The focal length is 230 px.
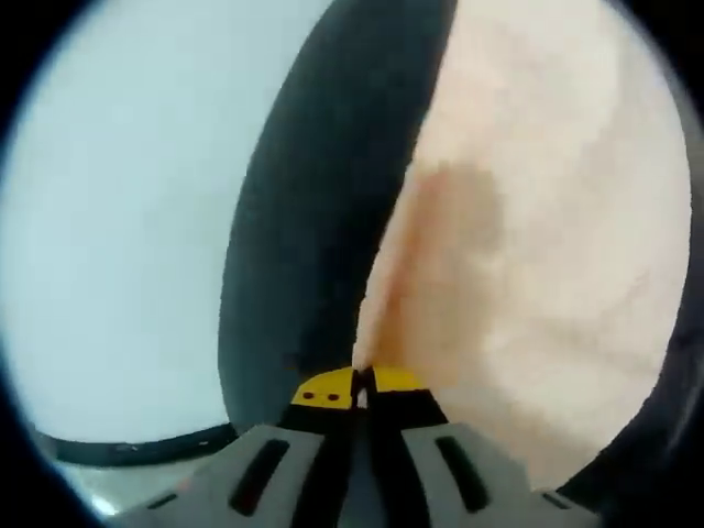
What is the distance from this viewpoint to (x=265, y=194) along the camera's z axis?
0.219m

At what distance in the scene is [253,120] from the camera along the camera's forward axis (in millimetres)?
258

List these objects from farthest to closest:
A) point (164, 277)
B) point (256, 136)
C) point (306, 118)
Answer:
point (256, 136)
point (164, 277)
point (306, 118)

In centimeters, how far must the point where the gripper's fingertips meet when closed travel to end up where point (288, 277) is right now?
9.0

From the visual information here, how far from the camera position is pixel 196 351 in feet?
0.935

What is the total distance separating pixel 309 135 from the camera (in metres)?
0.176

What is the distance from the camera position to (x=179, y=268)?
0.245m

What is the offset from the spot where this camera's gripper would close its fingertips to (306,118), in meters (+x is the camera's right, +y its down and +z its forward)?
(-0.045, -0.187, 0.058)

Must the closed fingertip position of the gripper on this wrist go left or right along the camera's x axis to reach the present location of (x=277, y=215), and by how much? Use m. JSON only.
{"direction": "left", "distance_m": 0.070}

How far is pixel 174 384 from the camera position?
253 mm

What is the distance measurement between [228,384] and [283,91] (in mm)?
442

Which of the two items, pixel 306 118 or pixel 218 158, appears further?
pixel 218 158

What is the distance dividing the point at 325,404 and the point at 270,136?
0.875 ft

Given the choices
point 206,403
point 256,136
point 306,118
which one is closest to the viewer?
point 306,118

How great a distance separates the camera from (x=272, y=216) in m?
0.206

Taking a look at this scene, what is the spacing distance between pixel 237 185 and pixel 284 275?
0.183 meters

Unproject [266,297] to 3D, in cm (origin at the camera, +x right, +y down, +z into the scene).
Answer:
(-8.7, 3.1, 20.9)

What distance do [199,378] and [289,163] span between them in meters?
0.369

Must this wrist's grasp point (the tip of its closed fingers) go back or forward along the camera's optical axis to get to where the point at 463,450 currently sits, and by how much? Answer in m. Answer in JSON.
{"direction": "back", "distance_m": 0.078}

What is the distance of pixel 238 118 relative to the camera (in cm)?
24.0

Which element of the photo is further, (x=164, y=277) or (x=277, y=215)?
(x=164, y=277)

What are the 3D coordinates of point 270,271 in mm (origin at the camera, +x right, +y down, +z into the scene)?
(-81, 6, 205)

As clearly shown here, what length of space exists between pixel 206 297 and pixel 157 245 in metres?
0.108

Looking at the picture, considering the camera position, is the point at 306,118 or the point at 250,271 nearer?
the point at 306,118

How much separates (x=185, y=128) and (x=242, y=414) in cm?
41.9

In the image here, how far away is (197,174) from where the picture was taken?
0.751 feet

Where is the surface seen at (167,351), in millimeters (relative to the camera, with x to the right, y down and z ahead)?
(-284, 130, 243)
